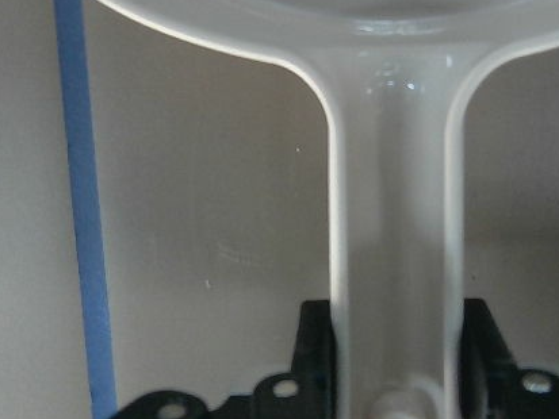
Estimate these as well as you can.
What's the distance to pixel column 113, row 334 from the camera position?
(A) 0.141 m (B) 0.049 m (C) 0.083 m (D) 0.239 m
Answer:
D
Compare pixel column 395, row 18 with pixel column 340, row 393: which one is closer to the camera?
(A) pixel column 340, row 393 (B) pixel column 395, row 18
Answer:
A
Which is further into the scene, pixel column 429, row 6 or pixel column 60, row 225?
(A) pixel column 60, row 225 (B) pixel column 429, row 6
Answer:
A
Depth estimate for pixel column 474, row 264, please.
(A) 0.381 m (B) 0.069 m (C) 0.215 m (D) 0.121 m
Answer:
C
